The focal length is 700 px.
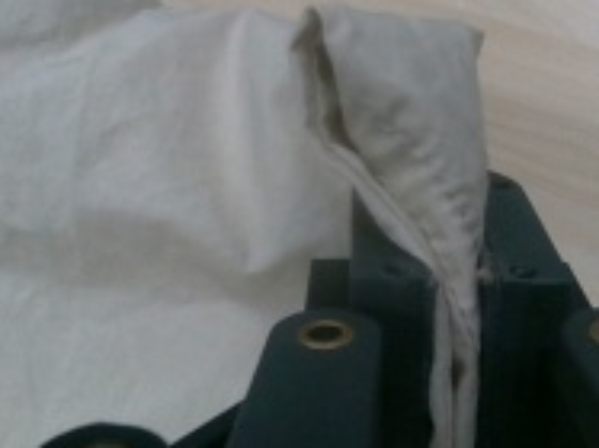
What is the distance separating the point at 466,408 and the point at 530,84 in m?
0.202

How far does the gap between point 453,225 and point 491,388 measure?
21 mm

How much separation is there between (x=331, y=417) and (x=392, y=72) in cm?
5.7

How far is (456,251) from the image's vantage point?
0.284 feet

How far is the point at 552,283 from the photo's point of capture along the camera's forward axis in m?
0.076

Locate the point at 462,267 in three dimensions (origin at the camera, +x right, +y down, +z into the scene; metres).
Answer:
(0.020, 0.005, 0.085)

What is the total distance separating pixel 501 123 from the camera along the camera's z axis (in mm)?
251

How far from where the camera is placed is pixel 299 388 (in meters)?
0.065

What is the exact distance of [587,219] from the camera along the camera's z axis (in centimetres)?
22.6

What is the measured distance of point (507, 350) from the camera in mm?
77

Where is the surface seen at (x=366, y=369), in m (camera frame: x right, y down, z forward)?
(0.007, 0.014, 0.067)

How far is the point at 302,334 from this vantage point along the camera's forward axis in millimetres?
74

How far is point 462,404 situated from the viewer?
0.267 ft

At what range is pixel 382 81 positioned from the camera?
0.326 feet

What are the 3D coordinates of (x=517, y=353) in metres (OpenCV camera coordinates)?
(0.025, 0.015, 0.077)
